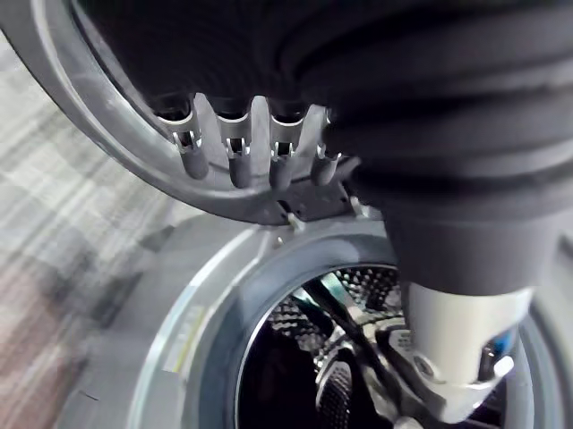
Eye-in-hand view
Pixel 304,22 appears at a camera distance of 52 mm.
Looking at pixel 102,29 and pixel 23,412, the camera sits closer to pixel 102,29.
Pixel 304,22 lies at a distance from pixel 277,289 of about 339 mm.
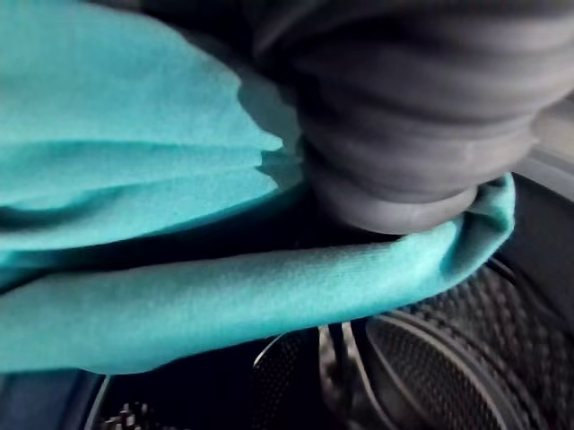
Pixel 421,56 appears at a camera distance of 61 mm.
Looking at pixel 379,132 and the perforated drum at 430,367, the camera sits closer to pixel 379,132.
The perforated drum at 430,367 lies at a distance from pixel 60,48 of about 167 mm.
